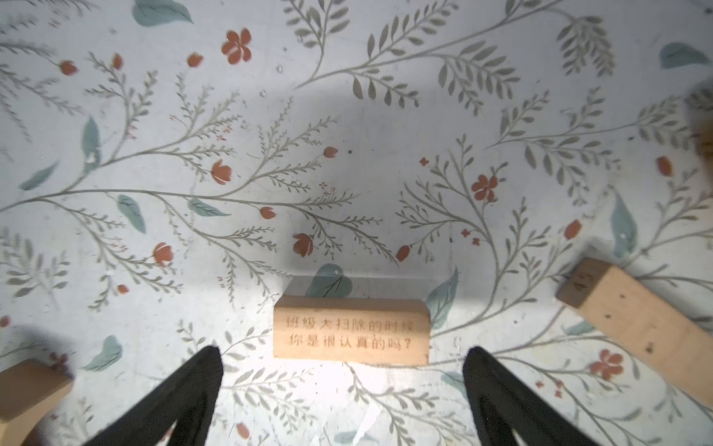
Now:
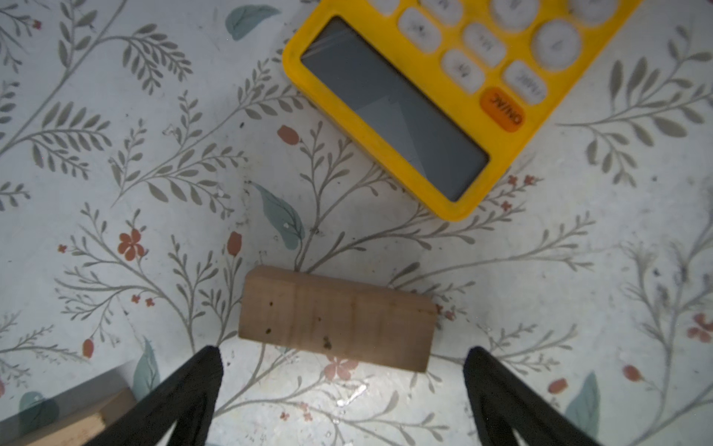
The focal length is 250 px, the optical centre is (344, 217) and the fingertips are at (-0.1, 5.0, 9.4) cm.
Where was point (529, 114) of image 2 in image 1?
out of view
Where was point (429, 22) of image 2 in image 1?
out of view
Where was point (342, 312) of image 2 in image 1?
[675, 331]
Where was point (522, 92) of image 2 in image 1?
out of view
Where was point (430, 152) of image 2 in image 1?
out of view
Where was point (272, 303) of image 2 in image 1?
[623, 296]
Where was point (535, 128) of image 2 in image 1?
out of view
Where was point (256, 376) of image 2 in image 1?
[533, 343]
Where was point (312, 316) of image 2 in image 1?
[649, 322]
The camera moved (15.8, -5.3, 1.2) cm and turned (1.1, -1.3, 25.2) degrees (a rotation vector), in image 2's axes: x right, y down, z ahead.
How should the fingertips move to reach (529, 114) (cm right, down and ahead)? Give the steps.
Same point in image 1: out of view, so can't triangulate
Estimated depth ~ 8.8 cm
Right of the camera ~ 6.6 cm
Down from the camera ~ -3.4 cm
Offset = (right, down, depth) - fingertips = (6.6, -3.4, 8.8) - (-0.1, 5.0, 9.4) = (6.7, -8.4, -0.6) cm
Between the fingers? no
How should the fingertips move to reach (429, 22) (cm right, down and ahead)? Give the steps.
Same point in image 1: out of view, so can't triangulate
Estimated depth ~ 8.7 cm
Right of the camera ~ 3.0 cm
Down from the camera ~ -6.3 cm
Offset = (right, down, depth) - fingertips = (3.0, -6.3, 8.7) - (-0.1, 5.0, 9.4) = (3.1, -11.3, -0.7) cm
Between the fingers? no
